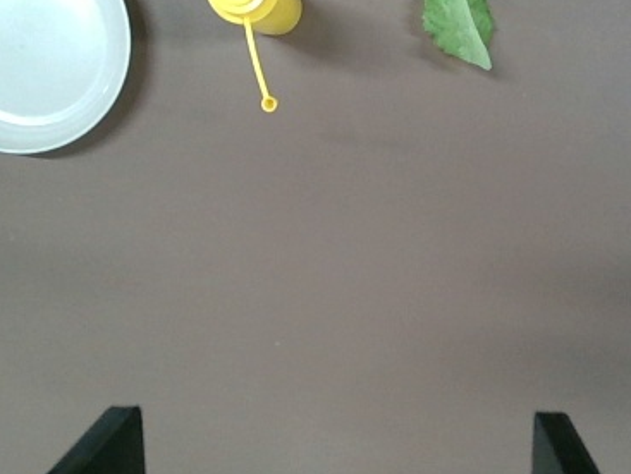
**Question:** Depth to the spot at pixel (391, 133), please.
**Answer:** 22.6 inches

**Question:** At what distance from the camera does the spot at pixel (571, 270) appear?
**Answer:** 23.0 inches

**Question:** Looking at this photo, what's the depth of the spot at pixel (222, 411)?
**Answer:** 25.8 inches

